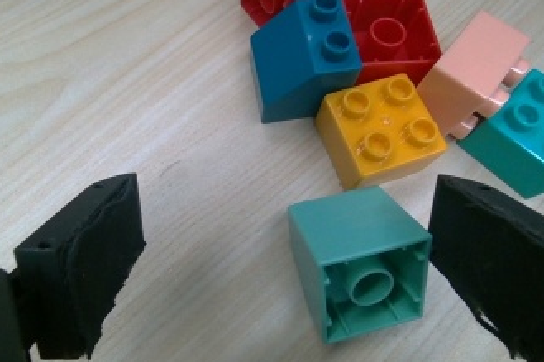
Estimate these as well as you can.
To blur out the yellow brick @ (376, 126) for privacy, which half of the image can stay sharp, left or right?
Left
Treating the picture as a map oriented with north at the top, which is further south: the teal brick @ (361, 243) or the blue brick @ (308, 63)?
The teal brick
Left or right: which direction should I push the yellow brick @ (376, 126) to close its gap with the photo's centre line?
Left
If objects were handed over in order from the top of the image to the bottom, which of the teal brick @ (361, 243) or the blue brick @ (308, 63) would be handed over last?
The teal brick
